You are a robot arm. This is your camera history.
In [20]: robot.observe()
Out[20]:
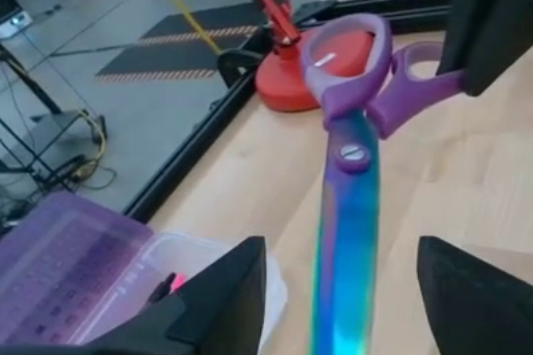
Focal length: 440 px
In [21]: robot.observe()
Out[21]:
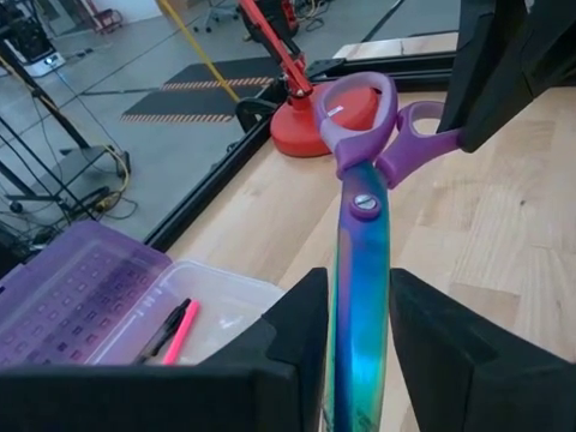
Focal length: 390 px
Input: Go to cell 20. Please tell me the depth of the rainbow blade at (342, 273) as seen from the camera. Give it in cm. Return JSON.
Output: {"result_cm": 9.4}
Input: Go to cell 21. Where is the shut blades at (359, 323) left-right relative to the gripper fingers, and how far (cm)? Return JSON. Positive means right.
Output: {"right_cm": -0.2}
